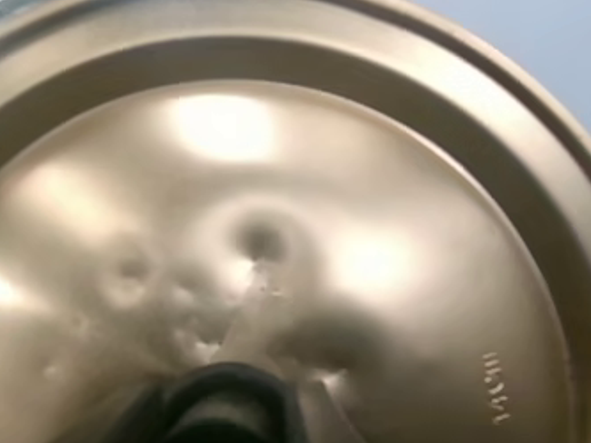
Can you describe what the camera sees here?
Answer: A round, gold-coloured metal object with a raised rim fills most of the view, and its surface is dented with some embossed marks at the lower right. A dark, curved part pokes in at the bottom edge, and a patch of plain pale blue-grey shows in the top right corner.
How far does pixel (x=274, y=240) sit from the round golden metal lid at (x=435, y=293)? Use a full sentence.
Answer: The round golden metal lid at (x=435, y=293) and pixel (x=274, y=240) are 3.7 cm apart.
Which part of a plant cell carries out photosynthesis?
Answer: The chloroplast
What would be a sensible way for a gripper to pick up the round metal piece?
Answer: Grip it gently by its raised rim
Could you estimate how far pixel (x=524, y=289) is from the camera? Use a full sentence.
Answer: From the lens, pixel (x=524, y=289) is about 15.3 cm away.
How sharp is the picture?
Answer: Rather soft and slightly blurry
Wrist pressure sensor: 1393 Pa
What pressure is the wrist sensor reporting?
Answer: 1393 Pa
